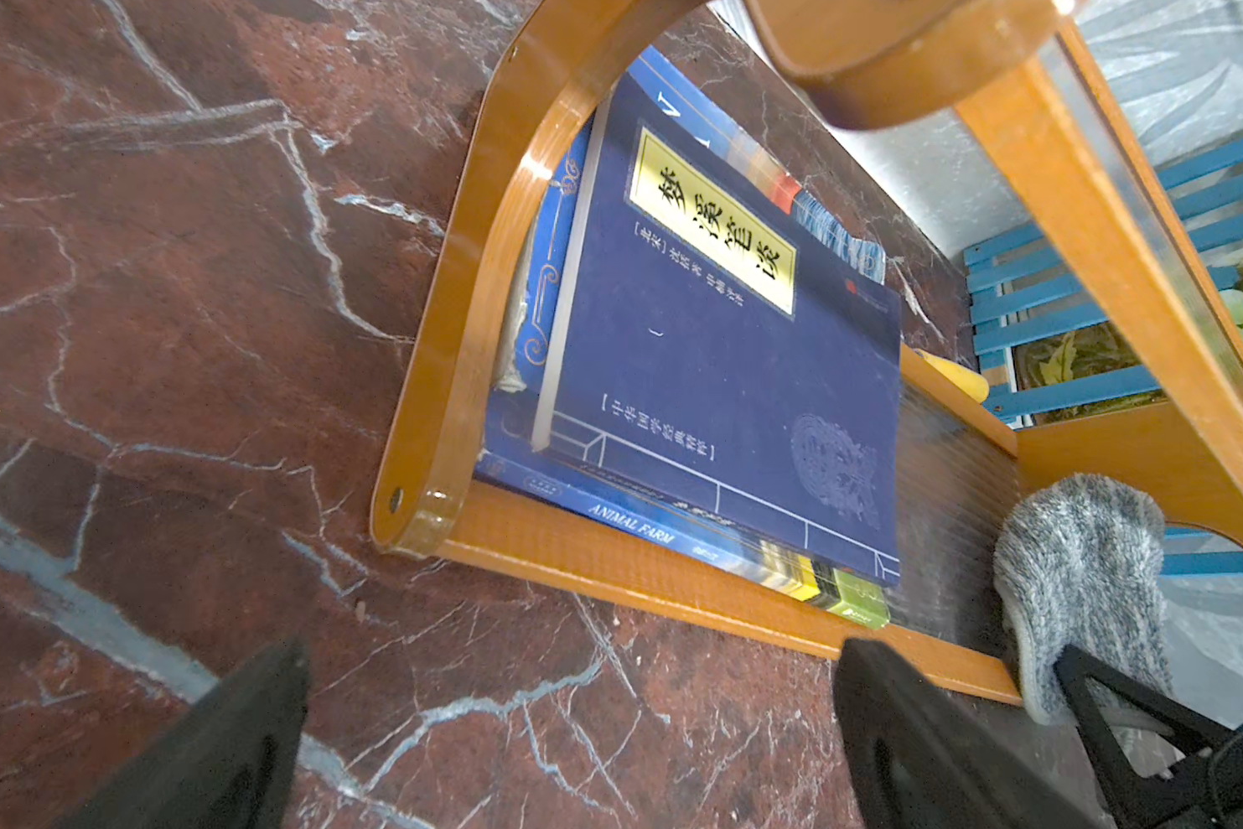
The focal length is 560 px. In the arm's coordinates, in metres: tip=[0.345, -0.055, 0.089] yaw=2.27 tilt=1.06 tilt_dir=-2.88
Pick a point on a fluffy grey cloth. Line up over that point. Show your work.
Fluffy grey cloth: pixel (1079, 541)
Where the gripper would land: (394, 659)
Gap right in the picture ≈ 0.396 m
Gap up in the picture ≈ 0.054 m
Picture right, in the arm's axes = (cos(yaw), sin(yaw)) = (cos(2.27), sin(2.27)) = (-0.644, 0.765)
Picture up, in the arm's axes = (-sin(yaw), cos(yaw)) = (-0.765, -0.644)
Move = gap right · picture right + gap up · picture up = 0.396 · (-0.644, 0.765) + 0.054 · (-0.765, -0.644) = (-0.296, 0.268) m
Target = tip + move = (0.345, -0.055) + (-0.296, 0.268) = (0.049, 0.213) m
Distance to move = √((-0.296)² + 0.268²) = 0.399 m
Lined up before moving (within 0.02 m)? 0.399 ≥ 0.02, so no
